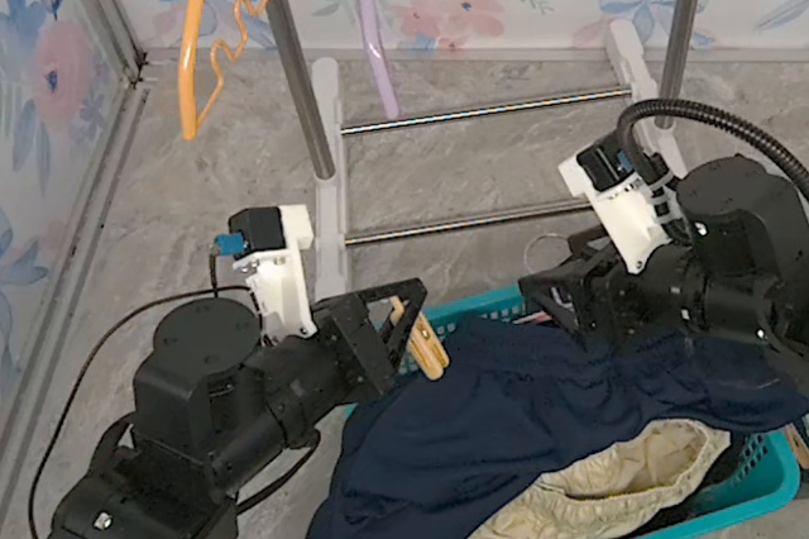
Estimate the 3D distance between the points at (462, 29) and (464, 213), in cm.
28.4
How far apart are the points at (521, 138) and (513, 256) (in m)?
0.173
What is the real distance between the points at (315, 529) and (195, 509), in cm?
24.4
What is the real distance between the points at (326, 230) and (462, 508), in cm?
38.4
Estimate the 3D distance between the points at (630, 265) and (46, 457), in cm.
37.9
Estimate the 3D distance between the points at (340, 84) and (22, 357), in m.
0.467
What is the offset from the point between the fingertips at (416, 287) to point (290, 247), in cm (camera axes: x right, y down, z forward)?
-7.6, -3.7, -7.3
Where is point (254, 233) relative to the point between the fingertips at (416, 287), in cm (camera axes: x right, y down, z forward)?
-9.7, -4.7, -8.3
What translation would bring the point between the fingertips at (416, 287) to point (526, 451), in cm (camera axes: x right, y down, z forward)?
8.2, 13.4, 3.9
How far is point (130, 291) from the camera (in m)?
1.020
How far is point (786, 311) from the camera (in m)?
0.564
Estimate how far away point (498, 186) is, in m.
1.103
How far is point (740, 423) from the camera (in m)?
0.794
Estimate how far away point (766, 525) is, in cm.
86.2
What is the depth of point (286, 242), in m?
0.631
